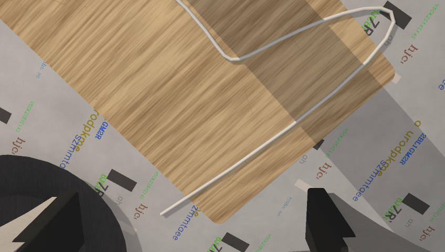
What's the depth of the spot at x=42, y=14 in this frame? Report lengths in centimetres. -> I'd say 36.8 cm.
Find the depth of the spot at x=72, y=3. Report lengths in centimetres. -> The depth is 36.6 cm.
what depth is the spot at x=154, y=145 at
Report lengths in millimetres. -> It's 405 mm away.
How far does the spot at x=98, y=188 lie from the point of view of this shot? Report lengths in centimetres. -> It's about 41.8 cm away.
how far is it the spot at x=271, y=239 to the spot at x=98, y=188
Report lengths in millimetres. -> They're about 219 mm apart.
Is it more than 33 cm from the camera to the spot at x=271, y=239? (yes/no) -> Yes
